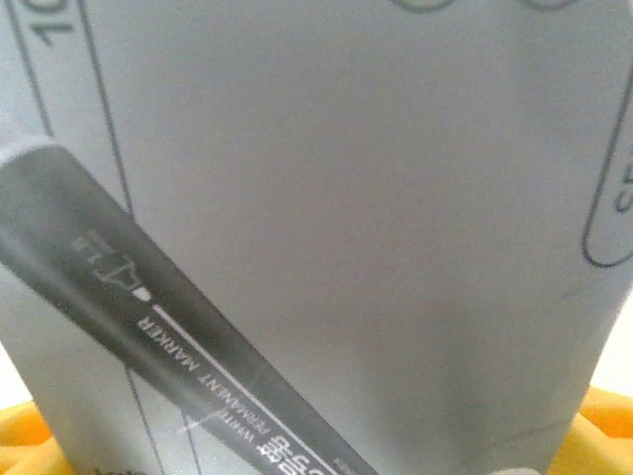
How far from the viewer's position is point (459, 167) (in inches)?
1.76

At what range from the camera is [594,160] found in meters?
0.046

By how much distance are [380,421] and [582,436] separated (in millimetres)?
31

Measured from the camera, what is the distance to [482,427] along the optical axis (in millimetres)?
66

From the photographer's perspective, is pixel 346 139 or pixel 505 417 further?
pixel 505 417

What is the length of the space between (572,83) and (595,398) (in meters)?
0.060

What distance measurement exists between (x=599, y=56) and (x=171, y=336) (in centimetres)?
6.0

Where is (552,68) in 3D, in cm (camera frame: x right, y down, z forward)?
(2.5, -1.8, 4.1)

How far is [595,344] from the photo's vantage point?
0.195ft

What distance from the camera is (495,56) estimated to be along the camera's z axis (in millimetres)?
39

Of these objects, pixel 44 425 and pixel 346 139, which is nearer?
pixel 346 139

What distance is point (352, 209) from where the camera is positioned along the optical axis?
46mm

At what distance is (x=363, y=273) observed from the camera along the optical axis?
0.163 feet

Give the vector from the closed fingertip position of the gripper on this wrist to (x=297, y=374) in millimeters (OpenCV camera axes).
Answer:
(-4, -15, -36)

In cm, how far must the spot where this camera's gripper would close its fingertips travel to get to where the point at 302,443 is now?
2.9

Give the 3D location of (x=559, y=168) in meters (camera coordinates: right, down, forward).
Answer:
(0.029, -0.008, 0.046)

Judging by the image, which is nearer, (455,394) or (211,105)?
(211,105)

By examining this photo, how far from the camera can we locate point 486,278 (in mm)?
52

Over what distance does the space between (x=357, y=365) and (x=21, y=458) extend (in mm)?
52

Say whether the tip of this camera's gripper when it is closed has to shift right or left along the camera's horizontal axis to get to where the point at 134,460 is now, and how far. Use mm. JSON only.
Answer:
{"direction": "left", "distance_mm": 31}

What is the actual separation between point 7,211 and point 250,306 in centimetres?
2.9

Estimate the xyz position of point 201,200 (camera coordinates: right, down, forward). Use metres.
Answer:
(-0.013, -0.004, 0.044)

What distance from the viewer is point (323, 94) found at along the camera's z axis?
0.130 ft
